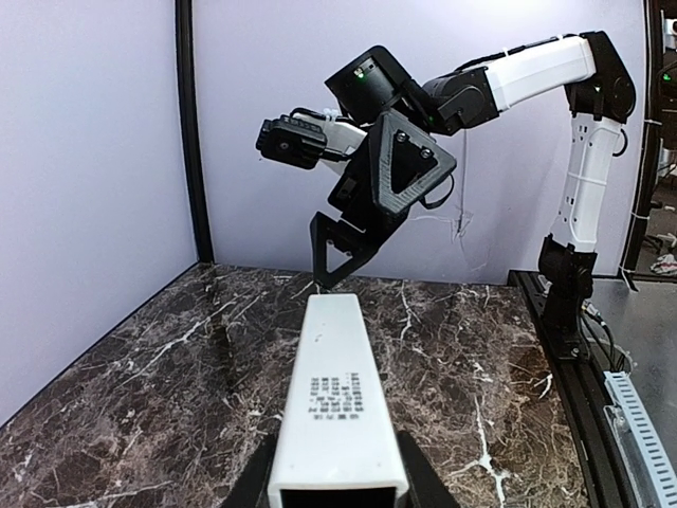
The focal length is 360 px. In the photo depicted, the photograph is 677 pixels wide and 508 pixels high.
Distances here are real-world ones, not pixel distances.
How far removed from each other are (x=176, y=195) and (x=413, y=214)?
528mm

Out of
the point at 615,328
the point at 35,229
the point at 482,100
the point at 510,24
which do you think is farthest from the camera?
the point at 510,24

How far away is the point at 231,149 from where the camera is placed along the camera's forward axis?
0.788 m

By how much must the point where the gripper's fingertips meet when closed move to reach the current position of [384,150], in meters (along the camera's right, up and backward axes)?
(0.034, 0.123, -0.139)

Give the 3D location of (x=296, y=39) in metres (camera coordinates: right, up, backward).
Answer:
(-0.068, 0.443, -0.655)

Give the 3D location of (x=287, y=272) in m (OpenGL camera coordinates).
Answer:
(-0.090, -0.035, -0.765)

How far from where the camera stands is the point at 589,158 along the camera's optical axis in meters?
0.388

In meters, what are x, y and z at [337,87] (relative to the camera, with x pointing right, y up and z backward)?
(0.008, 0.162, -0.324)

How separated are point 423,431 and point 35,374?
56.0 cm

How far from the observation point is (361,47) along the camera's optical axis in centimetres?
63.2

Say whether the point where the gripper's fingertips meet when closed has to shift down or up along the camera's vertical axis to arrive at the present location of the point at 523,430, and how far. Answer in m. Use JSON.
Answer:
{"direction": "down", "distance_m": 0.146}

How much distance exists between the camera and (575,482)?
262mm

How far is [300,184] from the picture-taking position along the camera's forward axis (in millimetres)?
778

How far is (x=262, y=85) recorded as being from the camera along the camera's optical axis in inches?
27.99

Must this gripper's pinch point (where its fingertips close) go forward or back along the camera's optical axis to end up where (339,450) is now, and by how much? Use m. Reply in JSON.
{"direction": "back", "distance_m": 0.019}

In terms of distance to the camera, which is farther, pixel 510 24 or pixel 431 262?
pixel 431 262

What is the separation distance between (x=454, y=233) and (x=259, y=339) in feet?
1.475

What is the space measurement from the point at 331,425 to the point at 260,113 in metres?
0.757

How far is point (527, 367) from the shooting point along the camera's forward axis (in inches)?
17.35

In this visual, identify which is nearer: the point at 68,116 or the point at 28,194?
the point at 28,194

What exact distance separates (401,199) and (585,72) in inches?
13.58

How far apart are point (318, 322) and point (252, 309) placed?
48.6 cm

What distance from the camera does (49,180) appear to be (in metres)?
0.438

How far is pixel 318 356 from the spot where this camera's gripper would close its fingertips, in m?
0.038

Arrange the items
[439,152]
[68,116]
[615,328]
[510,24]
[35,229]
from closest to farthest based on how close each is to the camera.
[439,152]
[35,229]
[68,116]
[615,328]
[510,24]

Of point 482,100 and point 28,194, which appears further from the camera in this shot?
point 28,194

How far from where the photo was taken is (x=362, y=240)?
0.329 meters
